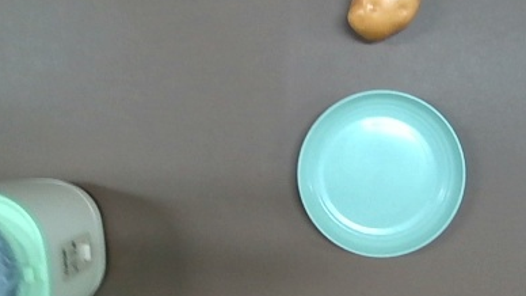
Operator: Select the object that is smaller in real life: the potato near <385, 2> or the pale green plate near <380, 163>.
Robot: the potato
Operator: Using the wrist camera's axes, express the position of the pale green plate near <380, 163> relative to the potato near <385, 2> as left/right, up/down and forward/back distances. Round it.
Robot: 0 cm left; 18 cm down; 6 cm forward
